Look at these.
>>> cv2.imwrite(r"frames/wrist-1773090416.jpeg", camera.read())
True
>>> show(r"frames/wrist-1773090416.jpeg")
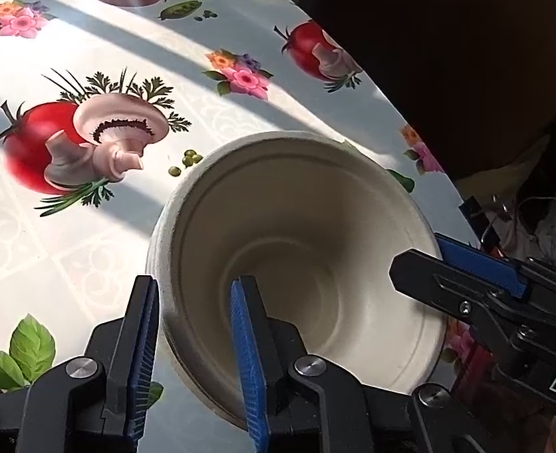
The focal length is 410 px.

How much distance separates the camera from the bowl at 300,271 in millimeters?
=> 203 mm
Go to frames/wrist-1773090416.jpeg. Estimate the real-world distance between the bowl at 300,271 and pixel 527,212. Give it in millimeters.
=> 1075 mm
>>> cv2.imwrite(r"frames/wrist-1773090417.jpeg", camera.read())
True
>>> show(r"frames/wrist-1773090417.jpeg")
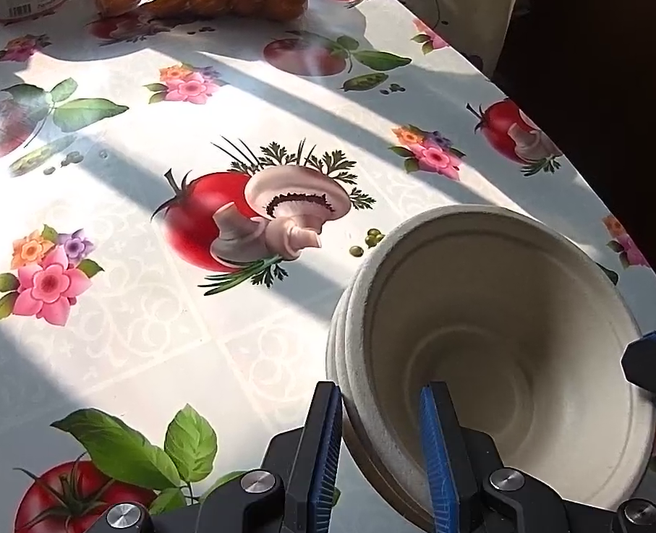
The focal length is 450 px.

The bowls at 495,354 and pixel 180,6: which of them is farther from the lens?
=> pixel 180,6
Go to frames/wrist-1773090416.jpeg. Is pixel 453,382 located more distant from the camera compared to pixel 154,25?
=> no
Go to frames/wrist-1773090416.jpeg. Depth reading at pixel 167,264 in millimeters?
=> 133 mm
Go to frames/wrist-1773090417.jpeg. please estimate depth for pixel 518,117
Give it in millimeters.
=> 336 mm
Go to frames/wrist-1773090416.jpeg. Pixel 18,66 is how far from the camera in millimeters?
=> 210 mm
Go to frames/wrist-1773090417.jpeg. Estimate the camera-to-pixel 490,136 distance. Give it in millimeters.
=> 329 mm
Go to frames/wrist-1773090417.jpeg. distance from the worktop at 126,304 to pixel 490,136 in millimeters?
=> 289 mm
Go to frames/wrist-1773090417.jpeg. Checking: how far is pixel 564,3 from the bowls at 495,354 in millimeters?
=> 953 mm
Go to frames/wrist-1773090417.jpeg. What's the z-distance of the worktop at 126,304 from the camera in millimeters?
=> 184 mm
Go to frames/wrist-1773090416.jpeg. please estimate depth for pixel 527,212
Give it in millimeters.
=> 1012 mm
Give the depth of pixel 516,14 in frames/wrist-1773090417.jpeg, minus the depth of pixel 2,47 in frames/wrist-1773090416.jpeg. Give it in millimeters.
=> 632 mm
